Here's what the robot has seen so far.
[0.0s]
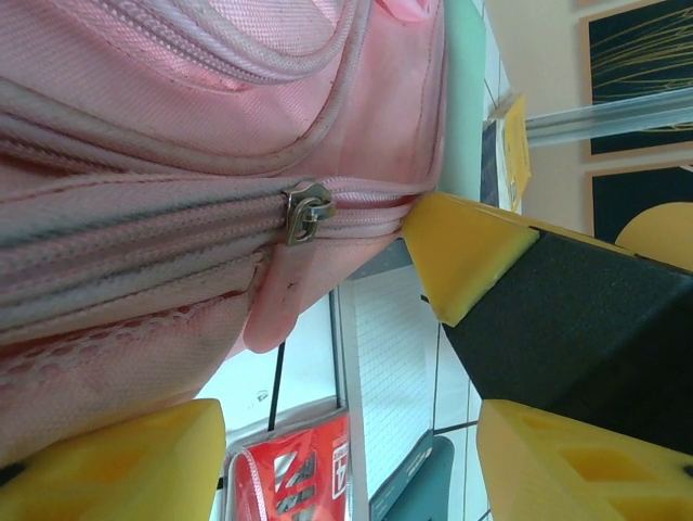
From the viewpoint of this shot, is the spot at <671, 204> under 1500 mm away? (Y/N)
Y
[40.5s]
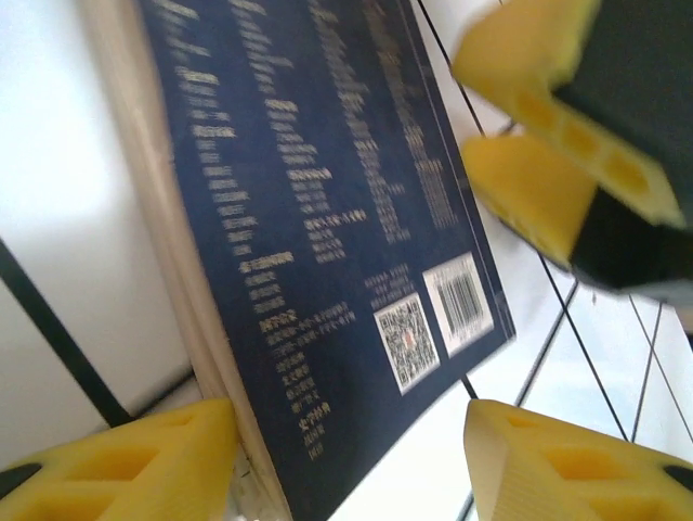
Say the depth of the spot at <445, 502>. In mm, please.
144
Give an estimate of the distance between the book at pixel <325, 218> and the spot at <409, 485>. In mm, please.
88
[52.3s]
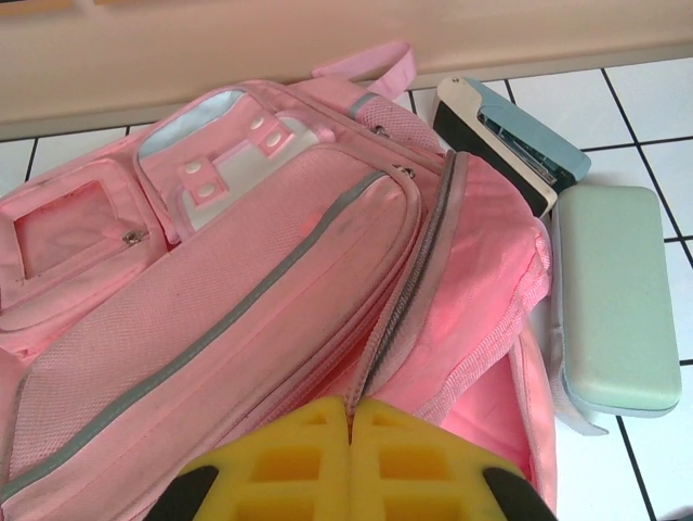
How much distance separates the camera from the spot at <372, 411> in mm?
84
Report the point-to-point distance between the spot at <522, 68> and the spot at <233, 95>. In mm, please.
301
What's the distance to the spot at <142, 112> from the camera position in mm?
463
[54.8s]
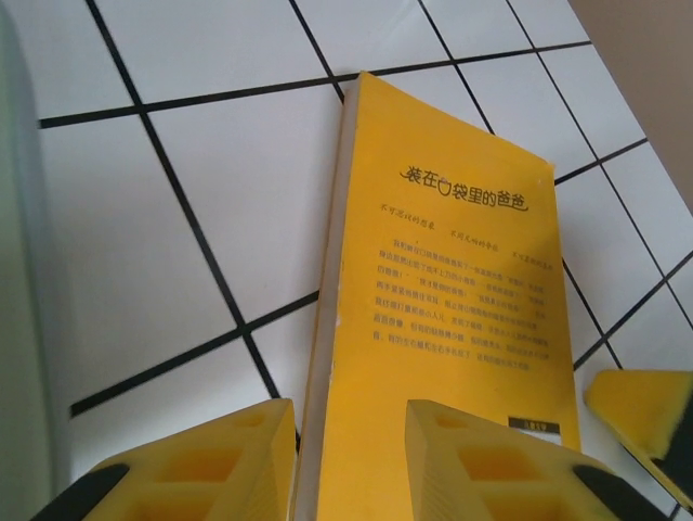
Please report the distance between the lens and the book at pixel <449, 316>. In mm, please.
194
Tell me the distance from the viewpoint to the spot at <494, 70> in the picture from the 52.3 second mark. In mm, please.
449
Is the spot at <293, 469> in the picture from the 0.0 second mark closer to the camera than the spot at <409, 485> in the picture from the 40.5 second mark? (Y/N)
N
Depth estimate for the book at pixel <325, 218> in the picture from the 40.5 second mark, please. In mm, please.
121
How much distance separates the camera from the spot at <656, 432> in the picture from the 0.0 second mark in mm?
101
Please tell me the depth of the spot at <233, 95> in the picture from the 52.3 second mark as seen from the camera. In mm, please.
355
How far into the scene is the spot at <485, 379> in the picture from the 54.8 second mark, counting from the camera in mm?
193
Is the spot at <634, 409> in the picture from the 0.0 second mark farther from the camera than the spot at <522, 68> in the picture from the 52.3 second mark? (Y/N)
N
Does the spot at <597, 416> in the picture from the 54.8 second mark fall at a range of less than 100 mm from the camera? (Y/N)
N
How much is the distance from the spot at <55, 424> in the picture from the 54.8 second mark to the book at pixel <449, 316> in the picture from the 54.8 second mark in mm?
153
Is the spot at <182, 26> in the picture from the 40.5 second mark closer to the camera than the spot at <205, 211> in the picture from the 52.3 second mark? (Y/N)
Y
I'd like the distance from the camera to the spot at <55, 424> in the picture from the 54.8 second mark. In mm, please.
132
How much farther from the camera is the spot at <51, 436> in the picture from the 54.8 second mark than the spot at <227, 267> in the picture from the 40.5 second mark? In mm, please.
34
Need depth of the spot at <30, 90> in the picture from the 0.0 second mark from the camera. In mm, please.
66
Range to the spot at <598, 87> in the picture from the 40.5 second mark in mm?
78
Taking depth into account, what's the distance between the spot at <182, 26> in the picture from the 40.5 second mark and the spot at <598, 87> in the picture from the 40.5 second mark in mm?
92
